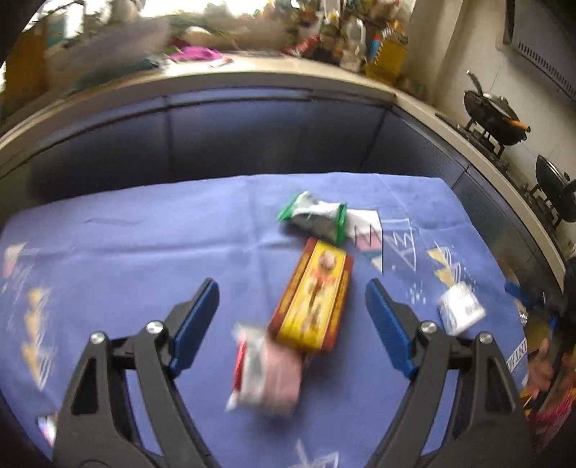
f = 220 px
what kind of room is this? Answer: It looks like a kitchen, with a counter and a stove in the back.
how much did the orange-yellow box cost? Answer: can't tell from the photo
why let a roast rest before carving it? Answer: Resting lets the juices settle back into the meat so less runs out when you cut it.
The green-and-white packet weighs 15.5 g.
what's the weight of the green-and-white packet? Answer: 15.5 g
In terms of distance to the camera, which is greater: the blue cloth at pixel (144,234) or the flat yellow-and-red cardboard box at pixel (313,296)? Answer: It would be the blue cloth.
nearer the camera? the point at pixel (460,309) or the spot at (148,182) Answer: Looks like the point at pixel (460,309).
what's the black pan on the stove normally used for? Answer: frying or stir-frying food
